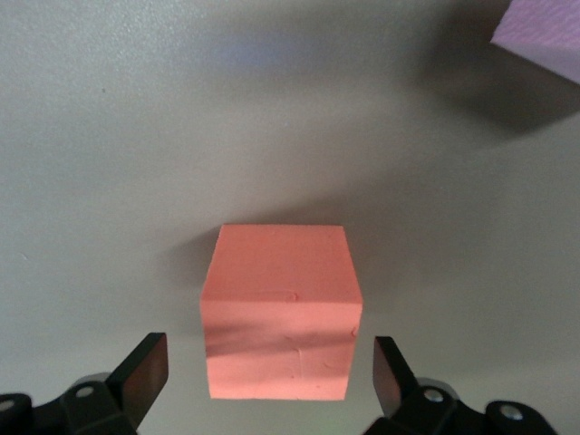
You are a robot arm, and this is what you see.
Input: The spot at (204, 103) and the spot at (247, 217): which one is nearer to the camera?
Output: spot at (204, 103)
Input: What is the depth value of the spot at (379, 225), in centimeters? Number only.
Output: 18.4
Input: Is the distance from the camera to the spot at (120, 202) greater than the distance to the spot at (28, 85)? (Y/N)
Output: Y
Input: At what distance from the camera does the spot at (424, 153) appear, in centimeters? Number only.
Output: 16.5
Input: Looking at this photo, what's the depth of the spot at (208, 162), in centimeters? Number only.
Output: 16.5
